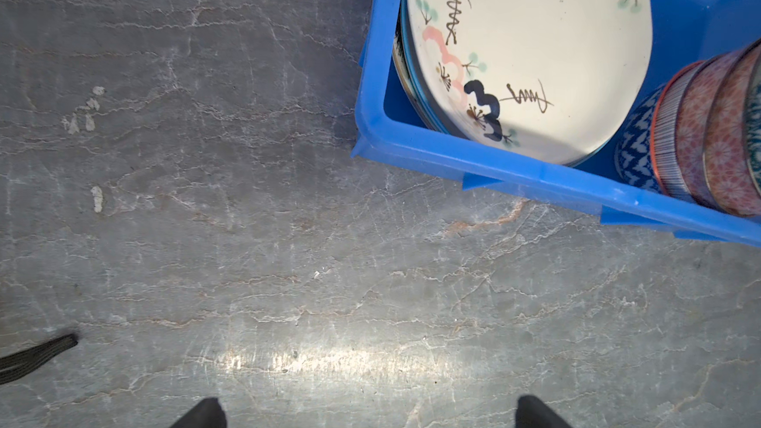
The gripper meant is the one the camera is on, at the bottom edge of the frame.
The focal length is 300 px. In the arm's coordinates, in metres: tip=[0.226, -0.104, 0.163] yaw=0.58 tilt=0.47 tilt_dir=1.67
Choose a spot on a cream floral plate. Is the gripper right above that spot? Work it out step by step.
Cream floral plate: at (534, 63)
Spot straight below the gripper: (317, 303)
Gap right in the picture ≈ 0.165 m
Gap up in the picture ≈ 0.177 m
Picture right, in the arm's axes = (cos(yaw), sin(yaw)) = (cos(0.58), sin(0.58)) = (0.836, 0.548)
Picture up, in the arm's axes = (-sin(yaw), cos(yaw)) = (-0.548, 0.836)
Move = gap right * picture right + gap up * picture up = 0.165 * (0.836, 0.548) + 0.177 * (-0.548, 0.836) = (0.041, 0.238) m
New position = tip + move = (0.226, -0.104) + (0.041, 0.238) = (0.267, 0.134) m
Distance to move = sqrt(0.041^2 + 0.238^2) = 0.242 m
Lined up (within 0.02 m)? 0.242 >= 0.02, so no
